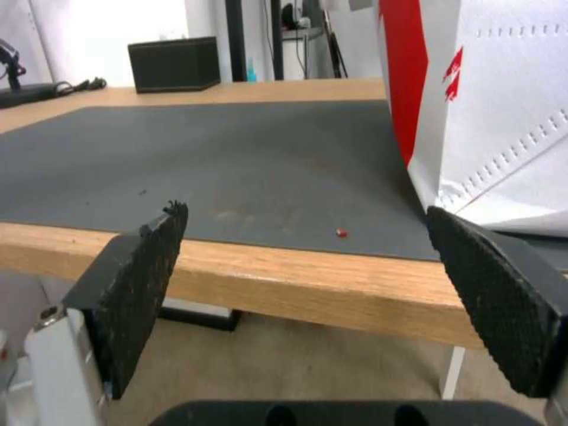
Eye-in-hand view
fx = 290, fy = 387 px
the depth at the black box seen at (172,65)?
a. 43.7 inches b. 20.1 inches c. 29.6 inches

c

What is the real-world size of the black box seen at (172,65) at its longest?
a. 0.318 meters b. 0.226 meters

b

